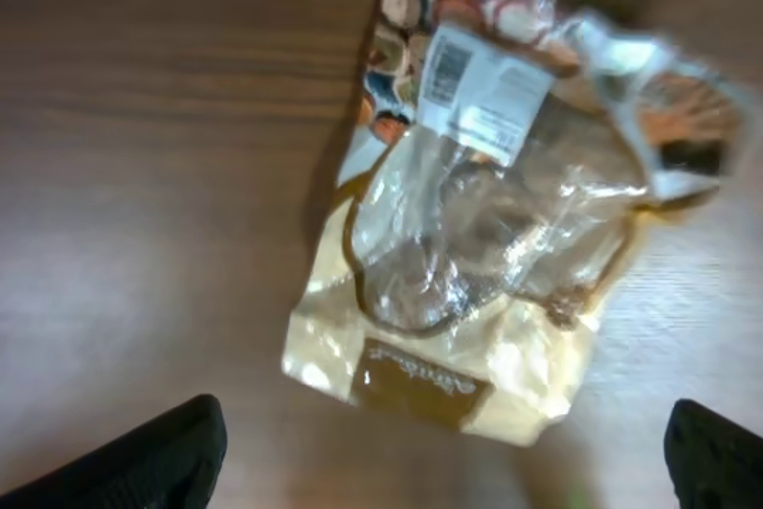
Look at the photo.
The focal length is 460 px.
| pre-approach TCP alignment for the snack bag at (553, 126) (inches) | 1.6 right, then 1.7 up |
